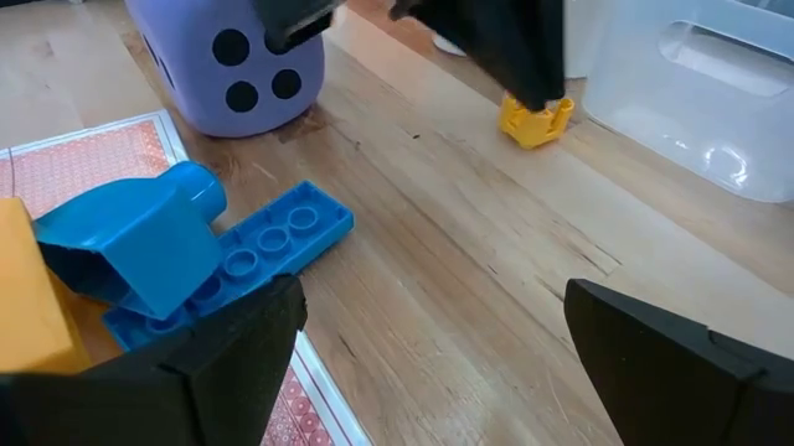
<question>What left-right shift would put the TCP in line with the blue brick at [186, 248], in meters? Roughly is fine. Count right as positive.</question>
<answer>-0.08</answer>
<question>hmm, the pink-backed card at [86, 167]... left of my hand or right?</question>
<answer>left</answer>
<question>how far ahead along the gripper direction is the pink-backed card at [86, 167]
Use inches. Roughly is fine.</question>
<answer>3</answer>
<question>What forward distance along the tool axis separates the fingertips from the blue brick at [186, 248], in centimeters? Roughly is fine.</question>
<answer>3</answer>
